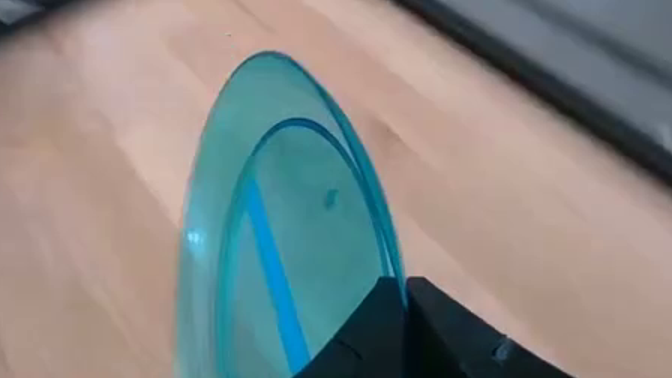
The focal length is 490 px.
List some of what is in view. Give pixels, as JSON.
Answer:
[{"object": "cyan plate", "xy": [276, 240]}]

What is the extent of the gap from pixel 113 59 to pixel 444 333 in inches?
20.25

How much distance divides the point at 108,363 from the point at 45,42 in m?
0.375

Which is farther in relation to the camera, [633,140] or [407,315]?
[633,140]

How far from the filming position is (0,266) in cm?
36.8

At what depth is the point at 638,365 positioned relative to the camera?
28.7 cm

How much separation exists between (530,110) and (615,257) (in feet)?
0.482

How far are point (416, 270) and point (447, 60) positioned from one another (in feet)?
0.731

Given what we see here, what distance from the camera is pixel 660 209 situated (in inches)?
13.75

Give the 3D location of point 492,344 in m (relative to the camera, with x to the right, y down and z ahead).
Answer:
(0.024, 0.023, 0.071)

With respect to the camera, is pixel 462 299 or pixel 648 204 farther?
pixel 648 204

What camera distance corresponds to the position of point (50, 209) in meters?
0.396

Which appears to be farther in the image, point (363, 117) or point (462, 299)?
point (363, 117)

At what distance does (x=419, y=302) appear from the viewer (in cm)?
8.9

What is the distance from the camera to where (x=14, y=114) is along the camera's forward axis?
466 mm

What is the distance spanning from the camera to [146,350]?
320mm

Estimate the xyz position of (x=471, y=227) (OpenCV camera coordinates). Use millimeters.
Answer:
(100, 28, 354)

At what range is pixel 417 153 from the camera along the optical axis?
0.400m
